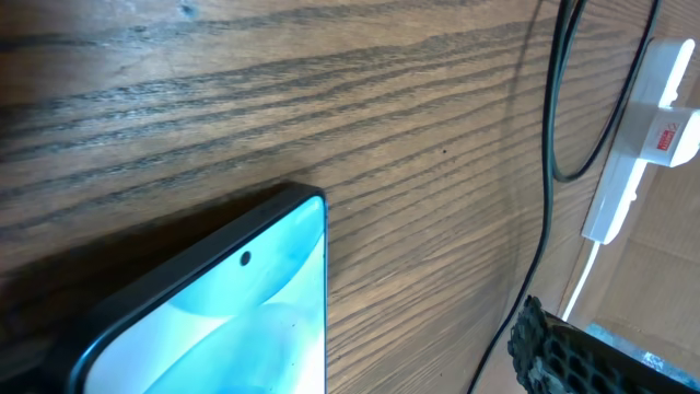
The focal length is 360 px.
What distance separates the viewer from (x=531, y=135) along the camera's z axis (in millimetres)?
214

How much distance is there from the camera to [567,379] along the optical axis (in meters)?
0.076

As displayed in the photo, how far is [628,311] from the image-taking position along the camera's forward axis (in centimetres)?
74.0

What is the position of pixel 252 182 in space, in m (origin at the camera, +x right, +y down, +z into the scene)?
(-0.028, -0.004, 0.100)

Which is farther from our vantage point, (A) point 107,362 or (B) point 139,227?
(B) point 139,227

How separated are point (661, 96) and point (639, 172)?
0.079 meters

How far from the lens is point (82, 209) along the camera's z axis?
0.075 meters

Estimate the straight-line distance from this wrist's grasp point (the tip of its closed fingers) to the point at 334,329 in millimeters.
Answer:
59

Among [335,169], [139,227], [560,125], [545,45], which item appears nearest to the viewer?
[139,227]

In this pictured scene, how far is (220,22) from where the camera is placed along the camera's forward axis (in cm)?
8.1

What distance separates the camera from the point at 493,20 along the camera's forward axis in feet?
0.489

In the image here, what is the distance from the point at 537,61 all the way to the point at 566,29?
0.085ft

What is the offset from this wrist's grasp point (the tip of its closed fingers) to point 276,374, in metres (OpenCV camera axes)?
(-0.022, 0.022, 0.015)

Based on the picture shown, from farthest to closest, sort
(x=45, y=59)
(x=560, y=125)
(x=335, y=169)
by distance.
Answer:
(x=560, y=125), (x=335, y=169), (x=45, y=59)

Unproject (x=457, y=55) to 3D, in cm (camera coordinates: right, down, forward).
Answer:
(4.3, -5.7, 14.1)

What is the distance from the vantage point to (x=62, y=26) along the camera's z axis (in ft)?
0.209

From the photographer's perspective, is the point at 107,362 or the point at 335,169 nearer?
the point at 107,362

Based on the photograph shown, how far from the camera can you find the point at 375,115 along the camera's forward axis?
0.404 feet

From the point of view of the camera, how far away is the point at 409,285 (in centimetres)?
17.9

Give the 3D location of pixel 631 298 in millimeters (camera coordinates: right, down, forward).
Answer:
(583, 209, 729)

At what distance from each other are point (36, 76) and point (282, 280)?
0.227 feet

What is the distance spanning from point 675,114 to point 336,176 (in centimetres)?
35.5

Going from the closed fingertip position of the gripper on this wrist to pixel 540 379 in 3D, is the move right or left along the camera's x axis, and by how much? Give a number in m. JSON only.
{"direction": "right", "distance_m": 0.046}

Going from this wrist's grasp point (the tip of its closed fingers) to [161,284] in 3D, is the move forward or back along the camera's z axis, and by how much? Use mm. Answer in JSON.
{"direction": "back", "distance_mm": 23}

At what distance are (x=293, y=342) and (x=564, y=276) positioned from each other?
0.418m

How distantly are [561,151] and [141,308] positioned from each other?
281 mm

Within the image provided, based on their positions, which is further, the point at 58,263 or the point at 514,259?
the point at 514,259
